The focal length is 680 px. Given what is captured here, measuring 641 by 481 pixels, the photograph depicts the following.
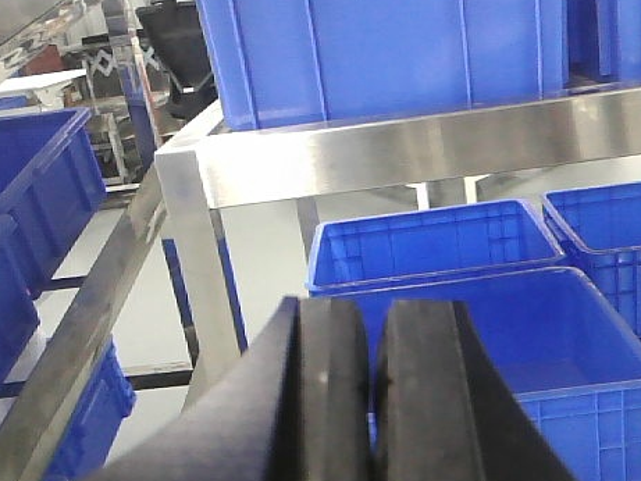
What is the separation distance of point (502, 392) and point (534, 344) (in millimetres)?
1049

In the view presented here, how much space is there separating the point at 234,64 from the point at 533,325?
0.670 metres

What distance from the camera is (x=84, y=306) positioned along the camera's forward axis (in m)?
0.961

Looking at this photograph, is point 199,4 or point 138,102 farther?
point 138,102

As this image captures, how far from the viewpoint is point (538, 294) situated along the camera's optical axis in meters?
1.056

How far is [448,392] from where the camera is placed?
0.289ft

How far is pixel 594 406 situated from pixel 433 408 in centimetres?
76.3

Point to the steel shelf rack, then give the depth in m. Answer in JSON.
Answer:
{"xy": [476, 141], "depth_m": 0.583}

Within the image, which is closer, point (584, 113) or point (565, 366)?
point (584, 113)

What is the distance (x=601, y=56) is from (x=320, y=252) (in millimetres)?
697

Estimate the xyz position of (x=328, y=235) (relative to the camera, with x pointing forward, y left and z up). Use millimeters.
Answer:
(1390, -18, 10)

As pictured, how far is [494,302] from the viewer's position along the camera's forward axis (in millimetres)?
1061

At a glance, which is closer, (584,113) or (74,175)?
(584,113)

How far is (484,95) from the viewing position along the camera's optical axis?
0.624 m

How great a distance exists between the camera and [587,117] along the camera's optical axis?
57.1 cm

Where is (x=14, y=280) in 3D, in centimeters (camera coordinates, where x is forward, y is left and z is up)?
(95.8, 41.1, -5.2)

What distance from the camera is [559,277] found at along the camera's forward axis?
1.046 metres

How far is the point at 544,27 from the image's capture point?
1.960 feet
